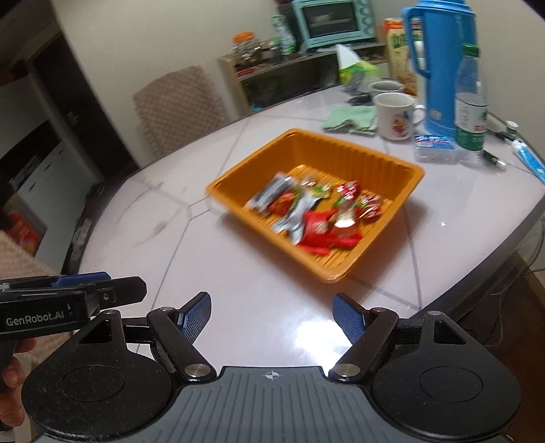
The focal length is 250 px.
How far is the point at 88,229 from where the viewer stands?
6.815 feet

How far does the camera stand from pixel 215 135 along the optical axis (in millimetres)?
728

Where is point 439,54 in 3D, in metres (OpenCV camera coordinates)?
(0.315, -0.339, 0.308)

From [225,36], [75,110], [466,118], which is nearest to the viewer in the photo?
[466,118]

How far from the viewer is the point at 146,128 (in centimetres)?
115.4

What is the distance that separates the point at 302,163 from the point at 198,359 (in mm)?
462

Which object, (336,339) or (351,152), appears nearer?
(336,339)

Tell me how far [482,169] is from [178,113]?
51.83 inches

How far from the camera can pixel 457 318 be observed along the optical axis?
0.764 ft

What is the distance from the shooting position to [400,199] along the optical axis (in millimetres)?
278

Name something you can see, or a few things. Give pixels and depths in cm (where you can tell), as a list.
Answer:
- green cloth [351,117]: 51.8 cm
- small packet [434,143]: 38.1 cm
- blue thermos [439,61]: 31.8 cm
- water bottle [471,106]
- orange plastic tray [340,150]: 39.3 cm

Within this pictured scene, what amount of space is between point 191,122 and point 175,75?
27.8cm

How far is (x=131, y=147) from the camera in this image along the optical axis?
1409 millimetres

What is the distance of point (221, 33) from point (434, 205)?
1451 mm

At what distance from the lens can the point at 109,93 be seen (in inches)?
44.03

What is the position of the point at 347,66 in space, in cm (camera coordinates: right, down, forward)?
(22.9, -50.8, 62.4)

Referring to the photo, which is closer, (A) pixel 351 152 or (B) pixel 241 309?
(B) pixel 241 309

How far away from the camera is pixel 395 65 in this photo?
539 mm
